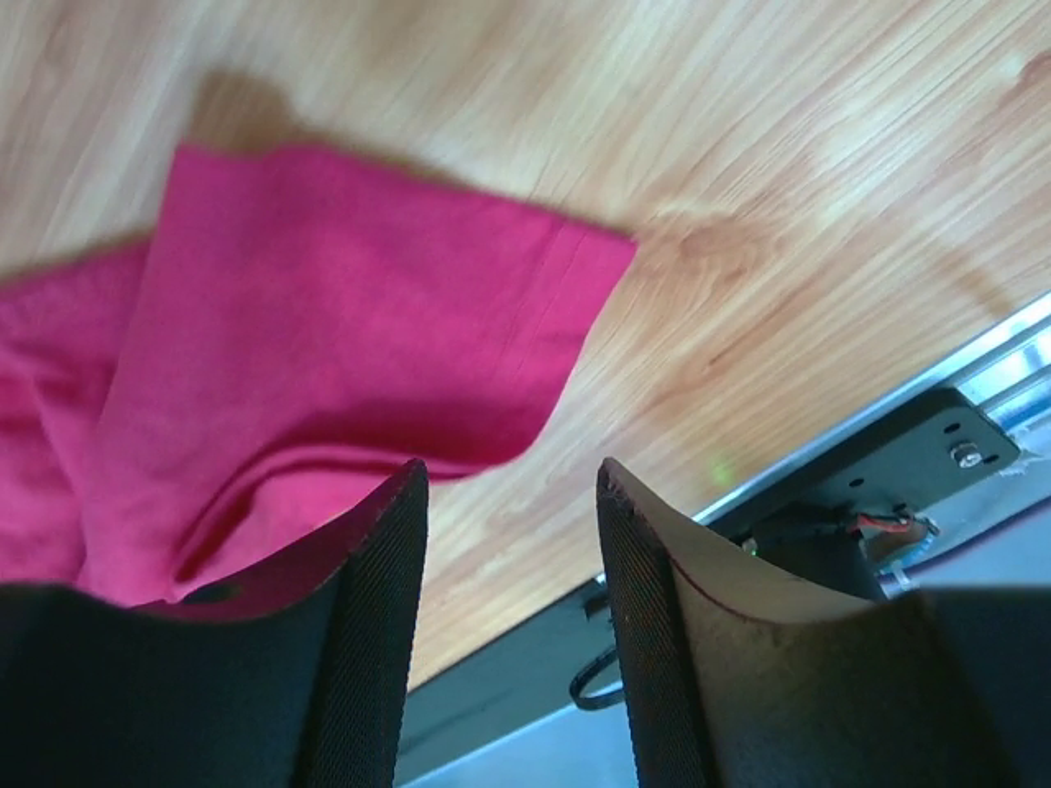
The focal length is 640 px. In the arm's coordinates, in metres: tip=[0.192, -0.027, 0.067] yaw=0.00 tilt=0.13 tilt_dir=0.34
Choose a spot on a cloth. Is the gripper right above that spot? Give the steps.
Cloth: pixel (325, 319)
Spot straight below the gripper: (492, 332)
Gap right in the picture ≈ -0.045 m
Gap up in the picture ≈ 0.011 m
Picture right, in the arm's axes = (cos(yaw), sin(yaw)) = (cos(0.00), sin(0.00)) = (1.000, 0.000)
Picture up, in the arm's axes = (-sin(yaw), cos(yaw)) = (0.000, 1.000)
Move = gap right × picture right + gap up × picture up = -0.045 × (1.000, 0.000) + 0.011 × (0.000, 1.000) = (-0.045, 0.011) m
Target = tip + move = (0.192, -0.027) + (-0.045, 0.011) = (0.147, -0.016) m
Distance to move = √((-0.045)² + 0.011²) = 0.046 m
Lined up (within 0.02 m)? 0.046 ≥ 0.02, so no
